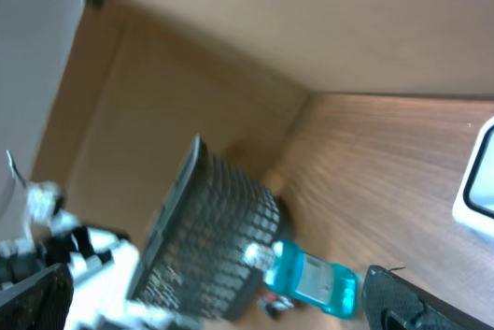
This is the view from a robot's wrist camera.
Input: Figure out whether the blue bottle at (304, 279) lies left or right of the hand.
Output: right
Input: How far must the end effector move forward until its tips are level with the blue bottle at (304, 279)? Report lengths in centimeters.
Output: approximately 24.8 cm
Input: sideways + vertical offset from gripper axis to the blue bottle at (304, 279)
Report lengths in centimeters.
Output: right by 12.0 cm, then down by 24.5 cm
